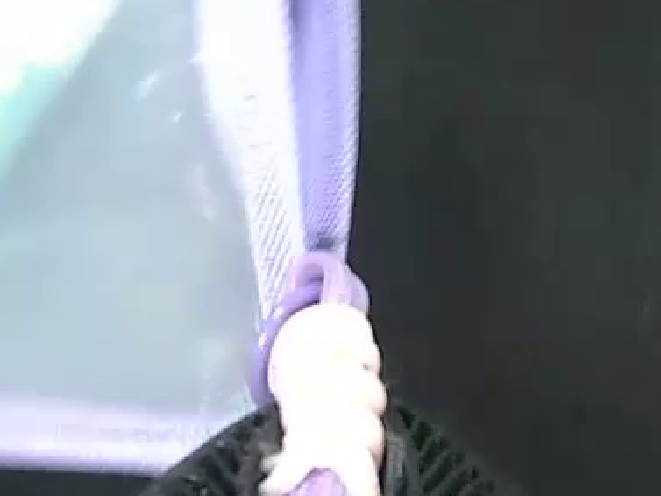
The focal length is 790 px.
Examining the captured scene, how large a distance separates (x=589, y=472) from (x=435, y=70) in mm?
179

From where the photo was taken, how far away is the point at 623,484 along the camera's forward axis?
1.069 feet

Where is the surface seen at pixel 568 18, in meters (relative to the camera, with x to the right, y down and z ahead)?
(0.105, -0.101, 0.351)

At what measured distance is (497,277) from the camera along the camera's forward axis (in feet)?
1.062

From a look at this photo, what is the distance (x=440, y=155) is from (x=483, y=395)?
99 mm

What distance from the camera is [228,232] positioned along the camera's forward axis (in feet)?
0.966

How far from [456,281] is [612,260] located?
7.5 cm

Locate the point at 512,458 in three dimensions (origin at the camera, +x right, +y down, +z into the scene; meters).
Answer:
(0.074, 0.085, 0.314)

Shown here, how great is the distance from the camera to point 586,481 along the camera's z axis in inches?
12.65

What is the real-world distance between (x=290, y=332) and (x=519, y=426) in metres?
0.211

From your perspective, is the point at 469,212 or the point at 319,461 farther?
the point at 469,212

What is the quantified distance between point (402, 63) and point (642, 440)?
190 mm

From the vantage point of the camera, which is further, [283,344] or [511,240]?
[511,240]

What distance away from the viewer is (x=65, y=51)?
0.292m

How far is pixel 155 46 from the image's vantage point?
30.1cm

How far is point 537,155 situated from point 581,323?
74 mm

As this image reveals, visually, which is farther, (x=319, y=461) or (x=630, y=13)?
(x=630, y=13)

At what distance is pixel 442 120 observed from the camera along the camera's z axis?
1.077ft

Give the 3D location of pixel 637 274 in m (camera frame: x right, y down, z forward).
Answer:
(0.135, 0.011, 0.342)

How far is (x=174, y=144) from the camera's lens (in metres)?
0.296

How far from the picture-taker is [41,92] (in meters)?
0.288
